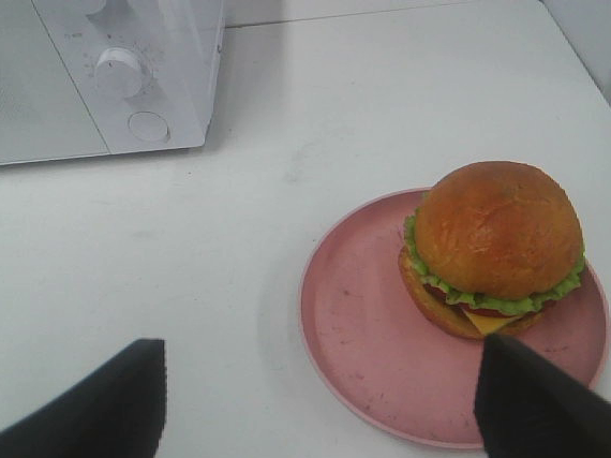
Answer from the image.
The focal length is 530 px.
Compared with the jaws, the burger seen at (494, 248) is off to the right.
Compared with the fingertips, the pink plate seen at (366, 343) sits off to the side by 0.04 m right.
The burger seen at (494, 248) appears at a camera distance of 0.32 m.
